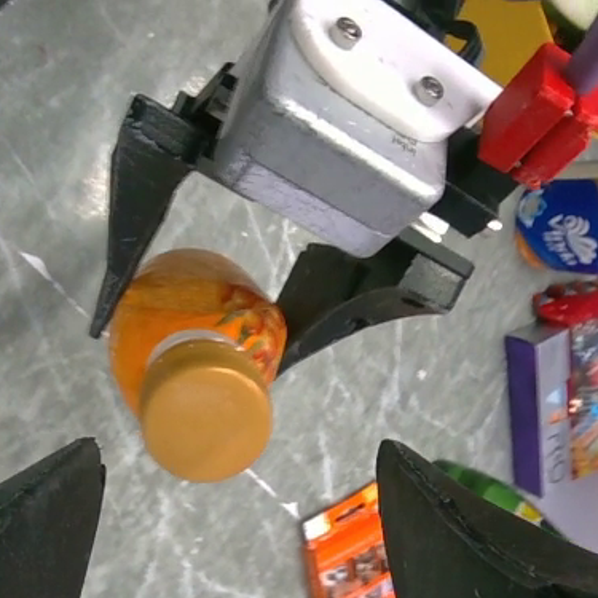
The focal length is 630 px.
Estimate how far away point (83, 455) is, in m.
0.134
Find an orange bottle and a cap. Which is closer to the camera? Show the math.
Orange bottle: at (195, 332), depth ≈ 20.3 cm
Cap: at (206, 405), depth ≈ 18.2 cm
Comparison: 18.2 < 20.3
Closer: cap
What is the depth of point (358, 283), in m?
0.215
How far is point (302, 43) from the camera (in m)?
0.113
